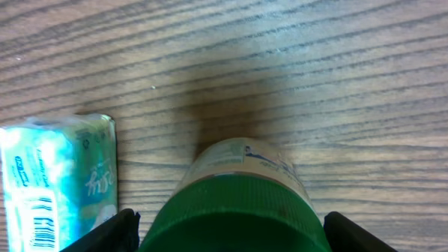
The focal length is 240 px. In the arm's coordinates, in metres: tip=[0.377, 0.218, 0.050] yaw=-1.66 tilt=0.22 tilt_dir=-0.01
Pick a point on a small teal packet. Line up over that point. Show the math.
Small teal packet: at (58, 151)
Where the gripper would land: (239, 172)
Gap right in the picture ≈ -0.076 m
Gap up in the picture ≈ 0.025 m
Picture right, in the arm's axes = (cos(yaw), sin(yaw)) = (cos(-1.66), sin(-1.66)) = (-0.089, -0.996)
Picture up, in the arm's axes = (-sin(yaw), cos(yaw)) = (0.996, -0.089)
Move = gap right × picture right + gap up × picture up = -0.076 × (-0.089, -0.996) + 0.025 × (0.996, -0.089) = (0.032, 0.073) m
Goal = tip + move = (0.377, 0.218) + (0.032, 0.073) = (0.409, 0.291) m
Length of the move = √(0.032² + 0.073²) = 0.080 m
Lined up to begin with (within 0.02 m)? 0.080 ≥ 0.02, so no
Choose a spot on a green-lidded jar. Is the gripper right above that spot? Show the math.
Green-lidded jar: at (237, 221)
Where the gripper would land: (239, 172)
Gap right in the picture ≈ 0.000 m
Gap up in the picture ≈ 0.018 m, ignoring height (the point only appears below the landing spot because of the viewpoint)
Picture right, in the arm's axes = (cos(yaw), sin(yaw)) = (cos(-1.66), sin(-1.66)) = (-0.089, -0.996)
Picture up, in the arm's axes = (-sin(yaw), cos(yaw)) = (0.996, -0.089)
Move = gap right × picture right + gap up × picture up = 0.000 × (-0.089, -0.996) + 0.018 × (0.996, -0.089) = (0.018, -0.002) m
Goal = tip + move = (0.377, 0.218) + (0.018, -0.002) = (0.395, 0.216) m
Length of the move = √(0.018² + (-0.002)²) = 0.018 m
Lined up (within 0.02 m)? 0.018 < 0.02, so yes
